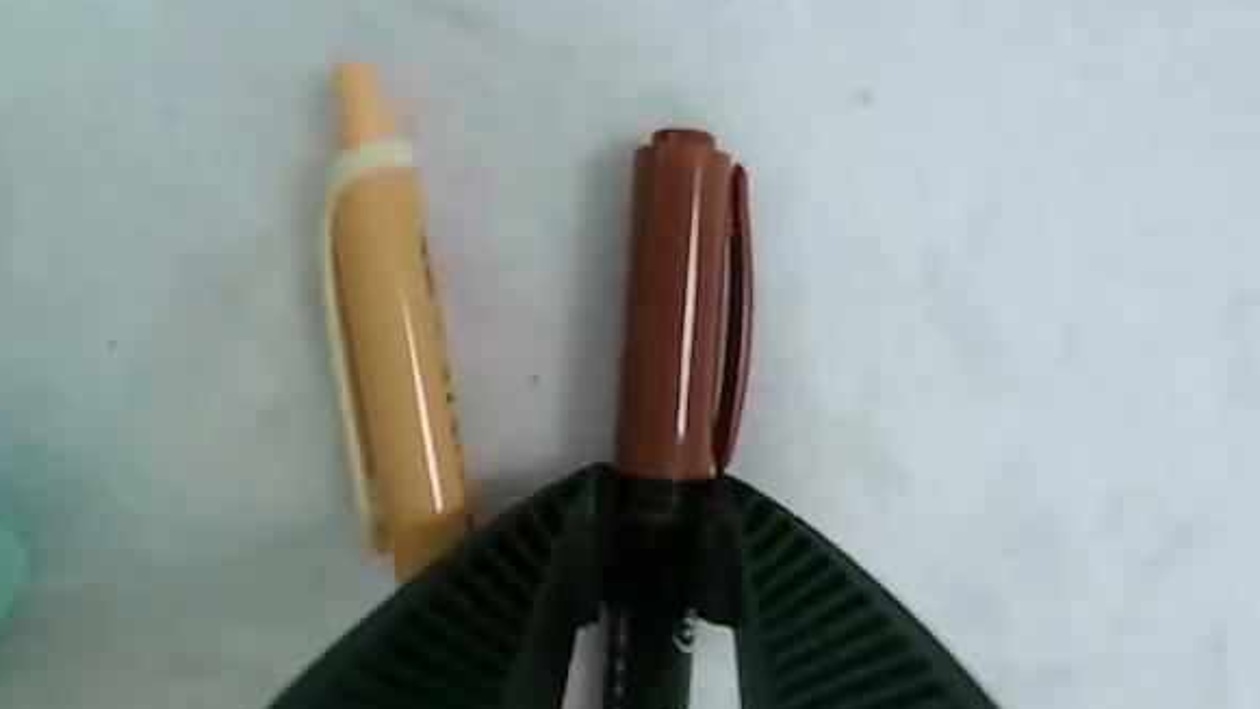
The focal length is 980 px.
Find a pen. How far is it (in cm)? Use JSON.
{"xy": [380, 285], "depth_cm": 12.6}
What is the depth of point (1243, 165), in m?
0.140
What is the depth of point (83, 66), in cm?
13.1
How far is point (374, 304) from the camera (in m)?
0.126
